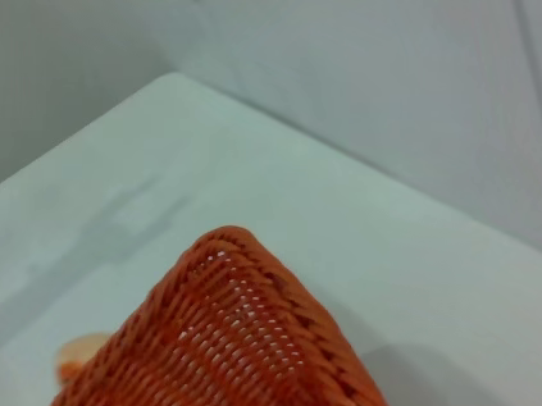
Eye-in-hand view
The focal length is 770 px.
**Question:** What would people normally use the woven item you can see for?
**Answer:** It's a basket, normally used for holding or carrying things such as bread or fruit.

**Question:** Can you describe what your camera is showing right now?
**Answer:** I see part of a woven, reddish-orange basket at the bottom of the view, resting on a pale surface. A small rounded object, cream and orange in colour, is partly hidden behind the basket's left side. Plain greyish walls or panels rise behind the surface, and there are soft shadows on it.

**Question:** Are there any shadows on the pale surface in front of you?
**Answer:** Yes, there are soft shadows on it.

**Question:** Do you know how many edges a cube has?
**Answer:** A cube has twelve edges.

**Question:** What distance separates the basket near 226,405 from the camera? I need it in cm.
**Answer:** Approximately 44.0 cm.

